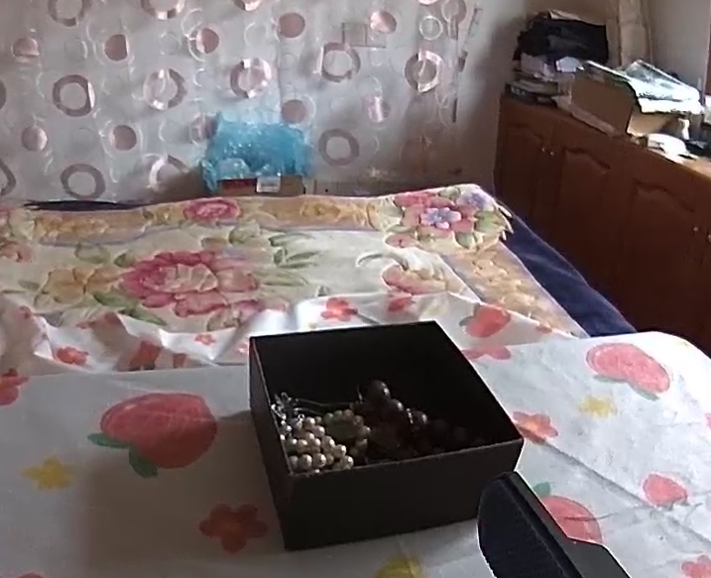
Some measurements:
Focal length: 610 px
| the black box seen at (x=396, y=501) camera distance | 0.30m |
| pixel (x=382, y=147) / pixel (x=394, y=75) distance | 0.28m |
| pixel (x=567, y=39) camera distance | 2.06m |
| depth at pixel (x=92, y=45) | 1.82m |
| distance camera to pixel (x=394, y=75) | 2.17m |
| nearest pick (pixel (x=521, y=141), pixel (x=505, y=421)) | pixel (x=505, y=421) |
| distance from camera to pixel (x=382, y=147) | 2.27m |
